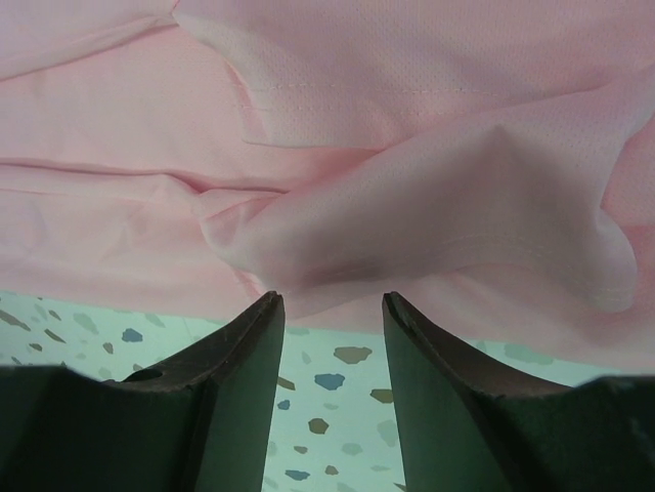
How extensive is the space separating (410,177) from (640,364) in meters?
0.118

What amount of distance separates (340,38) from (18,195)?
7.94 inches

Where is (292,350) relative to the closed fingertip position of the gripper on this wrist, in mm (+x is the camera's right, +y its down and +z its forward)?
(-22, 35, 70)

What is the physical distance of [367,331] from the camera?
196 millimetres

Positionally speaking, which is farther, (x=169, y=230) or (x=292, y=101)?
(x=169, y=230)

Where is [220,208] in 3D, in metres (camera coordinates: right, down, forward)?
(-0.051, -0.019, 0.179)

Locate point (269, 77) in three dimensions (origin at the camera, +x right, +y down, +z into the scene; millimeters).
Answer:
(-21, -55, 126)

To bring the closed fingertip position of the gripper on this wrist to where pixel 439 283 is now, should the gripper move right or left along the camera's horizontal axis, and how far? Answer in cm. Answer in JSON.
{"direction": "right", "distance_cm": 4.5}

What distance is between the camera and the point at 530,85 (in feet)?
0.419

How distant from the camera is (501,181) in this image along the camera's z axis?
124mm

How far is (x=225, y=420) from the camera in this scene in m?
0.075

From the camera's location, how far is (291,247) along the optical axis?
0.152 metres

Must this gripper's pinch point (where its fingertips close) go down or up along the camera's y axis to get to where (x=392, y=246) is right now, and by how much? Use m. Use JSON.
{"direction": "up", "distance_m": 0.020}

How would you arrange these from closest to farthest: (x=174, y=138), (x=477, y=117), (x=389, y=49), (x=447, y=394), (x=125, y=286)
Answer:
(x=447, y=394) → (x=477, y=117) → (x=389, y=49) → (x=174, y=138) → (x=125, y=286)

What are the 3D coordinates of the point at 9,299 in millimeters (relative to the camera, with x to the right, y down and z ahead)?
(-234, 34, 285)

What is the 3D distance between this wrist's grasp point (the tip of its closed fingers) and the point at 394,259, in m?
0.029

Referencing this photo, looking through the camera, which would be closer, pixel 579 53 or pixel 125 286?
pixel 579 53

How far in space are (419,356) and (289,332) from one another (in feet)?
0.436

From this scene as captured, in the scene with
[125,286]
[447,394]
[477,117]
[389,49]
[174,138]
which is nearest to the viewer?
[447,394]

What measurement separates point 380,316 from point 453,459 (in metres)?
0.122

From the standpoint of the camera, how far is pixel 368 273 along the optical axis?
164 mm

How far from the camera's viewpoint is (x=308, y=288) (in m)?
0.170

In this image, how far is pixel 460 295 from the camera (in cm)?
17.0

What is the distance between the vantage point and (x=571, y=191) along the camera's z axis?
0.112 meters

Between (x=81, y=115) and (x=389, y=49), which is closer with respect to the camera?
(x=389, y=49)

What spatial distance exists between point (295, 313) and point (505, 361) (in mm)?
97

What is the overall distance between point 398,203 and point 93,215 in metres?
0.167
